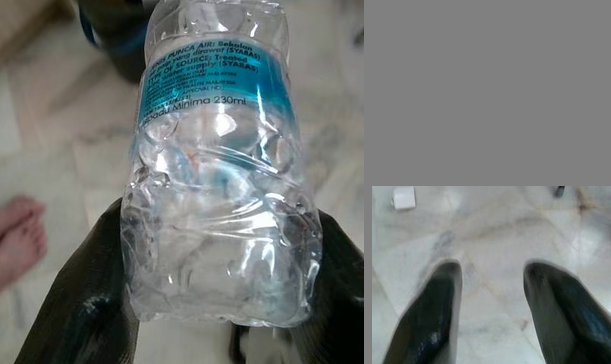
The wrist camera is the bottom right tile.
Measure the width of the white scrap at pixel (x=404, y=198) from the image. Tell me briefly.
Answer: Something like 3.5 in.
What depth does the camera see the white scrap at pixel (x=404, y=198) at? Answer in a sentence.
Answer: I'd estimate 32.7 in.
